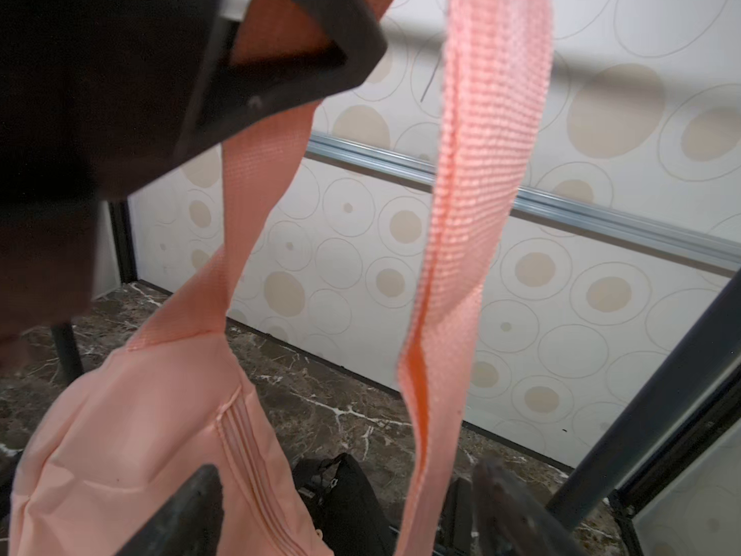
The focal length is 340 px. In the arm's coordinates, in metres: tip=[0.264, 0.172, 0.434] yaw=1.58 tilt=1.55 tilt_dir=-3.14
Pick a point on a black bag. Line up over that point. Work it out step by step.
Black bag: pixel (353, 509)
Spot straight below the gripper: (349, 479)
Error right in the image ≈ 0.059 m
Error up in the image ≈ 0.176 m (measured parallel to the ground, though from here the point appears below the landing spot)
Image right, in the arm's axes = (cos(yaw), sin(yaw)) = (cos(1.58), sin(1.58)) = (-0.009, 1.000)
Image up, in the arm's axes = (-sin(yaw), cos(yaw)) = (-1.000, -0.009)
Move = error right × image right + error up × image up = 0.059 × (-0.009, 1.000) + 0.176 × (-1.000, -0.009) = (-0.177, 0.057) m
Target = tip + move = (0.264, 0.172) + (-0.177, 0.057) = (0.087, 0.229) m
Length of the move = √((-0.177)² + 0.057²) = 0.186 m
Already lined up (within 0.02 m)? 0.186 ≥ 0.02, so no
